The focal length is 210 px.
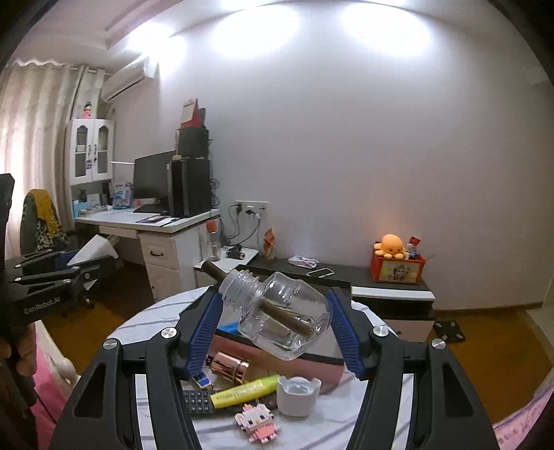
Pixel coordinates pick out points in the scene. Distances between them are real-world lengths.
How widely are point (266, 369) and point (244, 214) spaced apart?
1285 mm

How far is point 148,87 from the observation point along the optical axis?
56.57 inches

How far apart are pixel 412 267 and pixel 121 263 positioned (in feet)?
9.363

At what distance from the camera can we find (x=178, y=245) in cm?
112.8

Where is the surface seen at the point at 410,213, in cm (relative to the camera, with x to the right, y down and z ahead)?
(90.1, -15.8, 119.1)

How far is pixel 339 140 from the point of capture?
119.9cm

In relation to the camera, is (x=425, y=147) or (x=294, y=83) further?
(x=294, y=83)

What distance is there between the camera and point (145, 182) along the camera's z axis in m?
1.499

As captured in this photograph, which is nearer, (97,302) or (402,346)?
(402,346)

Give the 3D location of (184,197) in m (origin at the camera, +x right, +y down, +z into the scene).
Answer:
(-0.547, -0.249, 1.228)

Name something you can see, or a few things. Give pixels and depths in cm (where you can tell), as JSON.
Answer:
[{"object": "box", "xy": [324, 371], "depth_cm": 25.1}, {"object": "copper cap", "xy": [230, 368], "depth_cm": 25.4}, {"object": "clear glass bottle", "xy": [277, 317]}, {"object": "remote", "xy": [199, 403], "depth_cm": 20.4}, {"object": "yellow highlighter", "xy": [246, 391], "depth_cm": 22.5}, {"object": "white cup", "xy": [297, 395], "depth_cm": 20.1}]

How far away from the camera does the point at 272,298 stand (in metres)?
0.113

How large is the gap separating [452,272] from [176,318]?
5.726 feet

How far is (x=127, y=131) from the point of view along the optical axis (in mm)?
1632

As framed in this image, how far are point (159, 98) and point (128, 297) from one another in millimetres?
1841

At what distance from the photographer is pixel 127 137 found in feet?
5.425

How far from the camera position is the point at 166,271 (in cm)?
116.1

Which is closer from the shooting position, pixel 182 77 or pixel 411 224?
pixel 411 224
